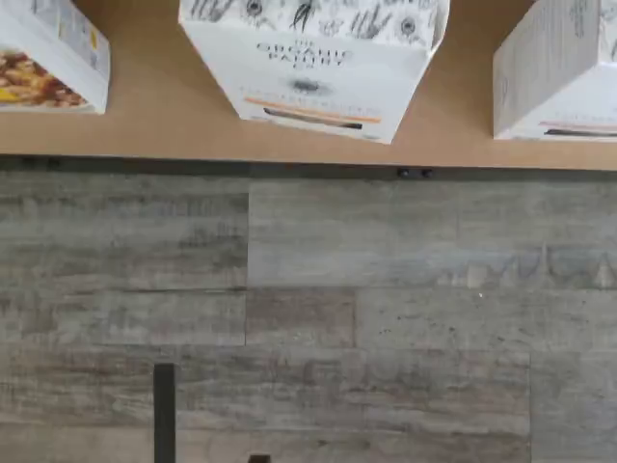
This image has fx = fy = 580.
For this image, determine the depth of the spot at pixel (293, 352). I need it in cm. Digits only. 51.1
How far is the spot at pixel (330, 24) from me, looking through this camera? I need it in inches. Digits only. 10.5
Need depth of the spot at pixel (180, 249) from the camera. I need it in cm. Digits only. 52.1
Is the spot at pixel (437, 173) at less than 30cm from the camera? no
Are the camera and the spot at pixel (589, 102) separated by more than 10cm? yes
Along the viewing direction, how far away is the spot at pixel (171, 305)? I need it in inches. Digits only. 20.4
